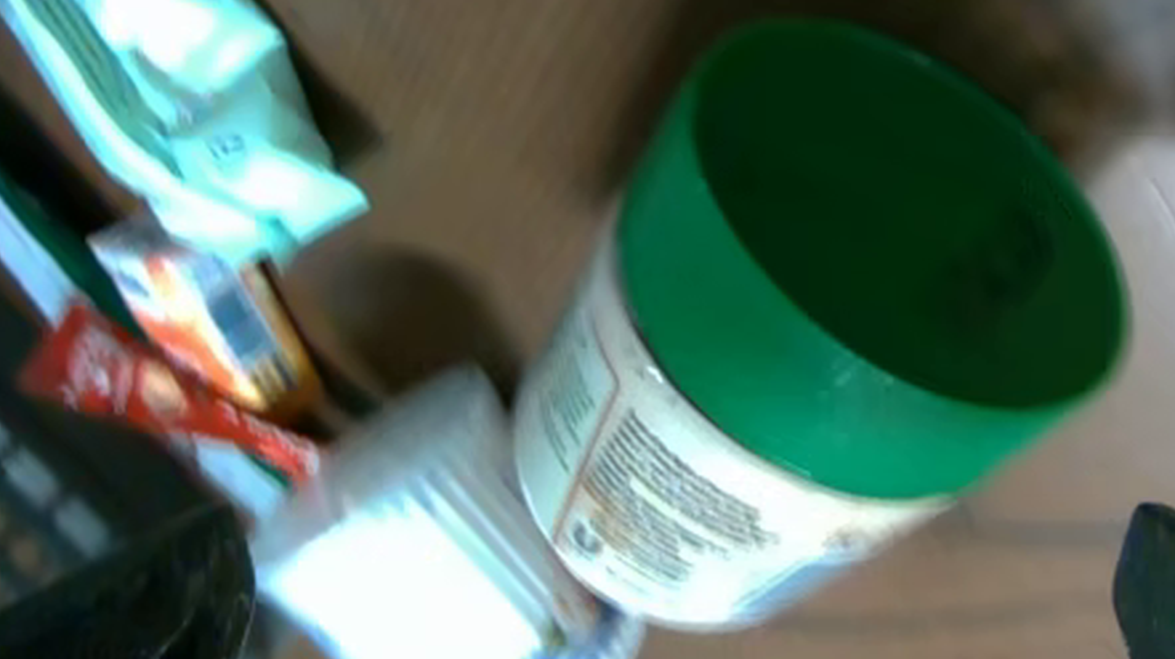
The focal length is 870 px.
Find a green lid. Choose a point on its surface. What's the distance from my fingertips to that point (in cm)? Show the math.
Where the fingertips would meet: pixel (671, 586), depth ~ 9.5 cm
Green lid: pixel (873, 282), depth ~ 9.6 cm
Ahead = object depth - fingertip depth = 9.6 - 9.5 = 0.1 cm
Right of the fingertips ~ 2.2 cm
Down from the fingertips ~ -3.3 cm
Total distance = sqrt(ahead**2 + right**2 + down**2) = sqrt(0.1**2 + 2.2**2 + (-3.3)**2) = 4.0 cm
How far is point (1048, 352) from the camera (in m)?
0.10
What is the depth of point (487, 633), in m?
0.21
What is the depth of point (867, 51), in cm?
11.8
